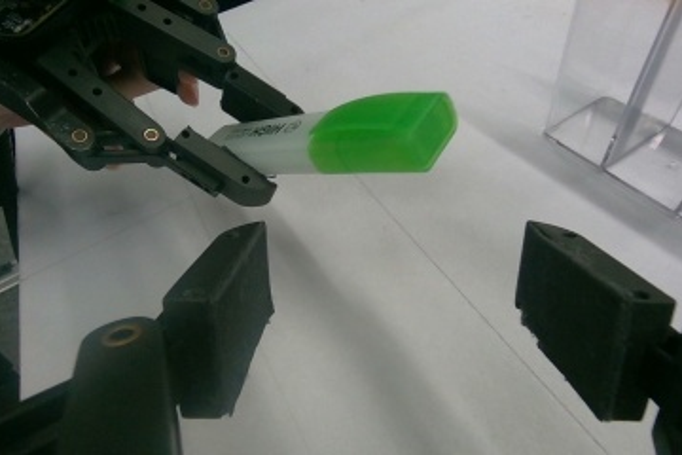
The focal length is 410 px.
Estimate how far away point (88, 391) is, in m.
0.053
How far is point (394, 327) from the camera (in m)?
0.187
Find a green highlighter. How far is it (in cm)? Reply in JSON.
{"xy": [383, 133], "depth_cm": 10.8}
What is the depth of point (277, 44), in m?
0.369
